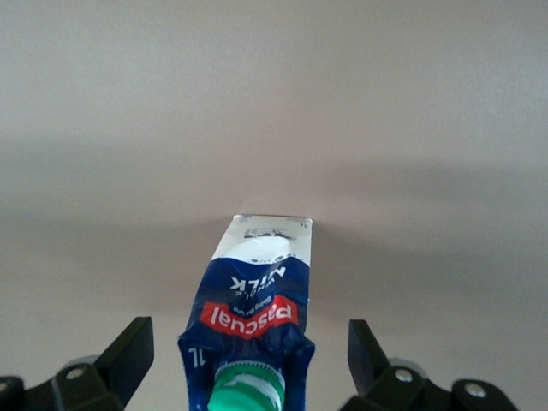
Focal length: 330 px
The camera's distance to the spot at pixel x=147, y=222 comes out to 331 millimeters.
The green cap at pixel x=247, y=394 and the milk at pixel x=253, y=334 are 28 millimeters apart.
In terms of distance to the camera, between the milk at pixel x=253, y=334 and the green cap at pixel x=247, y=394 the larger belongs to the milk.
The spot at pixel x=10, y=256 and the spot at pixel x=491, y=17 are 509 millimeters apart.
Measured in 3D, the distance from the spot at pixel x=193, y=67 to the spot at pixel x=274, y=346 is 241 millimeters.
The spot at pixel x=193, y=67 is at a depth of 287 millimeters.
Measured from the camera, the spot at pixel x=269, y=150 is 303 millimeters away.
